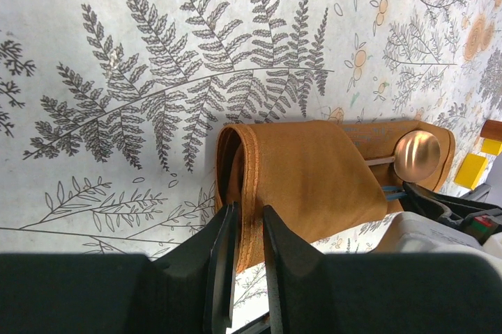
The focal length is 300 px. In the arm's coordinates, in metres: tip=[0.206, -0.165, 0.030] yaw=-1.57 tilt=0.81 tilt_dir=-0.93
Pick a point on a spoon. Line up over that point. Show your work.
Spoon: pixel (414, 160)
Spot straight below the gripper: (248, 207)
Offset right in the picture ≈ 0.189 m
Offset up in the picture ≈ -0.024 m (measured parallel to the ground, though from here the point appears above the landing spot)
Picture right, in the arm's axes = (cos(yaw), sin(yaw)) = (cos(-1.57), sin(-1.57)) = (0.001, -1.000)
Picture up, in the arm's axes = (-sin(yaw), cos(yaw)) = (1.000, 0.001)
Move = offset right × picture right + offset up × picture up = 0.189 × (0.001, -1.000) + (-0.024) × (1.000, 0.001) = (-0.024, -0.189) m
Goal = tip + move = (0.206, -0.165) + (-0.024, -0.189) = (0.182, -0.354) m
Length of the move = √((-0.024)² + (-0.189)²) = 0.191 m
Lined up already (within 0.02 m)? 0.191 ≥ 0.02, so no
